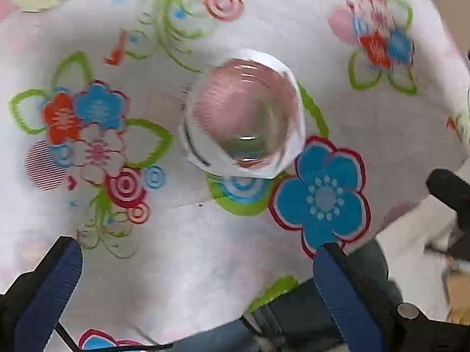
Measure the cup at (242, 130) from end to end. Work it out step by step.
Actual size ≈ 6.7 cm
Endpoints: (241, 178), (246, 49)
Size in the image = √((246 − 241)² + (178 − 49)²) = 129 px
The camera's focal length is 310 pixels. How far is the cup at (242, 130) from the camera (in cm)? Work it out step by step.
Depth = focal length × actual size ÷ size in the image = 310 × 6.7 ÷ 129 = 16.1 cm
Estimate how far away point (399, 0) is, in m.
0.242
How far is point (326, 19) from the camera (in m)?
0.237
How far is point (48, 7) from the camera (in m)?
0.224
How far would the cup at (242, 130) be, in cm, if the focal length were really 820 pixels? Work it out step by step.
Depth = focal length × actual size ÷ size in the image = 820 × 6.7 ÷ 129 = 42.6 cm
